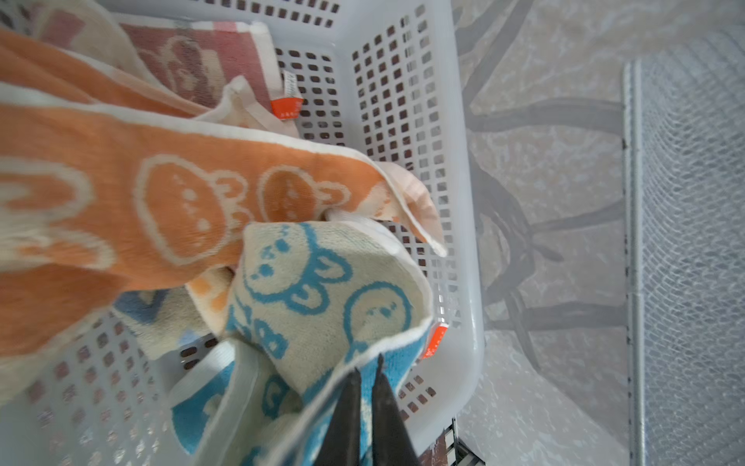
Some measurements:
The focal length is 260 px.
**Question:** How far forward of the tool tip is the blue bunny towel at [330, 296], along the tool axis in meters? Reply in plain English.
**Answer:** Moving straight along its axis, the tool tip reaches the level of the blue bunny towel at [330, 296] after 0.041 meters.

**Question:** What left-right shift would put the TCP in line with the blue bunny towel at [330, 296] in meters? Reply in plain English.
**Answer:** The off-center distance of the blue bunny towel at [330, 296] from the gripper centerline is 0.015 meters left.

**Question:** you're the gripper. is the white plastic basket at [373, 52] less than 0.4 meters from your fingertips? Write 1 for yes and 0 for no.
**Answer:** 1

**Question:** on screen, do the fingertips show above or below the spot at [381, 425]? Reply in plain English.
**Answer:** The fingertips appear above the spot at [381, 425] in the image.

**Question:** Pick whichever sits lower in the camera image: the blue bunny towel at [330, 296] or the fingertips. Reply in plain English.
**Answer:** The fingertips are lower in the camera image.

